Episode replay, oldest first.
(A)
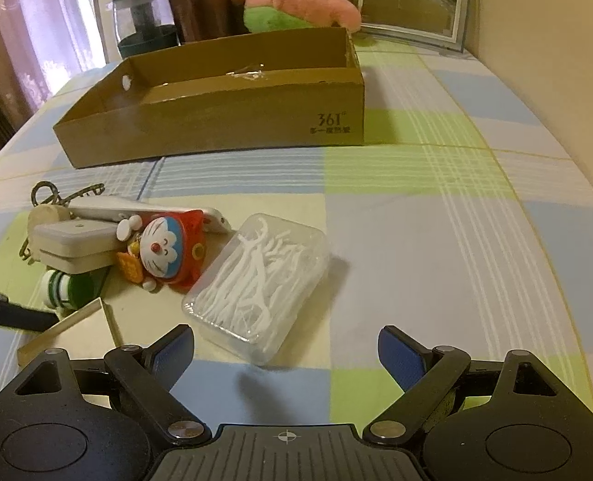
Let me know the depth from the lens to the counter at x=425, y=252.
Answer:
approx. 0.231 m
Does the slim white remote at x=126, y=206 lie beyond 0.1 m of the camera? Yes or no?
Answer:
yes
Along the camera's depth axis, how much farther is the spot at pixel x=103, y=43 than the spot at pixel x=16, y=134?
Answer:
approx. 0.685 m
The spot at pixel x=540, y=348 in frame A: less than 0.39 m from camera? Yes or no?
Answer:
yes
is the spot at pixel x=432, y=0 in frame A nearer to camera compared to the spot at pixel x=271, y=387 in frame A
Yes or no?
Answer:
no
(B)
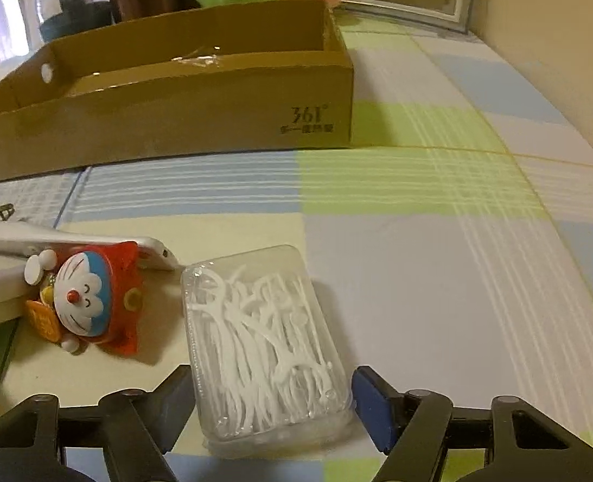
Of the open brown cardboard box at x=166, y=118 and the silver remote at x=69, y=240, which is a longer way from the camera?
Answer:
the open brown cardboard box
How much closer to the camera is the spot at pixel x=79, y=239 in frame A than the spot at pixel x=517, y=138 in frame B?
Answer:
0.114 m
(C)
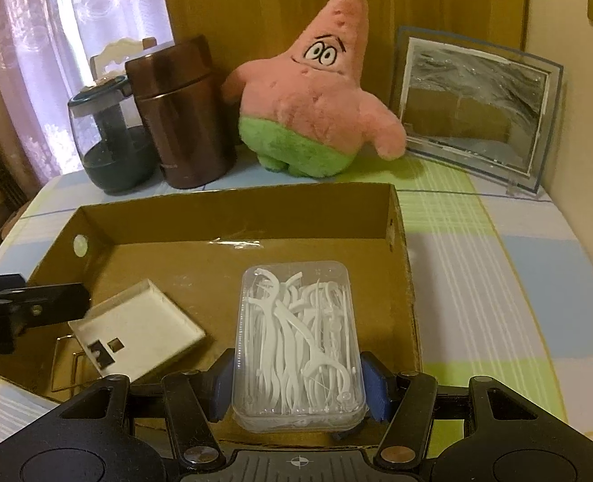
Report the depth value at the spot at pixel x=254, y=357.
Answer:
approx. 0.128 m
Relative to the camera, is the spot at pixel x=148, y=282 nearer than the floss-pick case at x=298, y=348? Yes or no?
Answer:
no
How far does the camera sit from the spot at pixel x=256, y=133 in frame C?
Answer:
approx. 0.381 m
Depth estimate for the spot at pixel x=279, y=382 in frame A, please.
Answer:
approx. 0.179 m
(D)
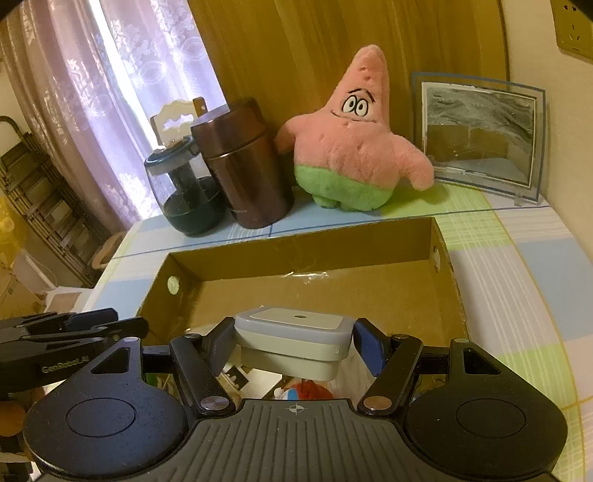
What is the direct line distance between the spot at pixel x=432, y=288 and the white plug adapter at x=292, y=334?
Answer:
approx. 0.221 m
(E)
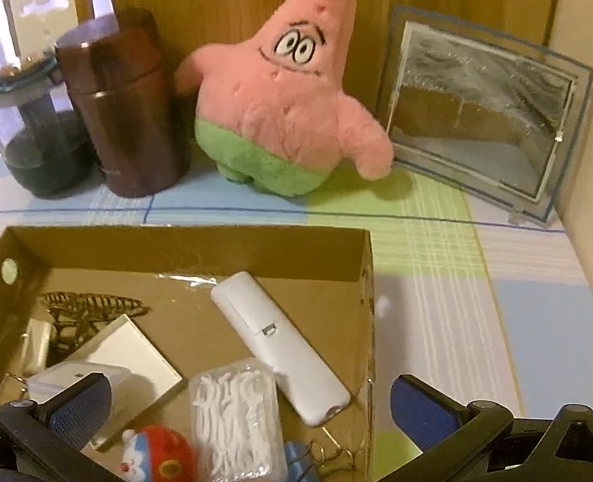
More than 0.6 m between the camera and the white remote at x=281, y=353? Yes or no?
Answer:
no
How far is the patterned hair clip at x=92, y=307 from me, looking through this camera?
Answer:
approx. 0.352 m
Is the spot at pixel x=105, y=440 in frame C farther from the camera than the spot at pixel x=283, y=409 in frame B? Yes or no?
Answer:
no
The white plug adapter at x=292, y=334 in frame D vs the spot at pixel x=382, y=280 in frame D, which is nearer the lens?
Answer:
the white plug adapter at x=292, y=334 in frame D
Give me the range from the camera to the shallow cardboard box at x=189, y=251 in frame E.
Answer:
approx. 0.358 m
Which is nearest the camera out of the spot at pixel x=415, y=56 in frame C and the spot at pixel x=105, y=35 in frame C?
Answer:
the spot at pixel x=415, y=56 in frame C
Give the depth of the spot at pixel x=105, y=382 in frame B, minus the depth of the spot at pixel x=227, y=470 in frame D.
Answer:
0.133 m
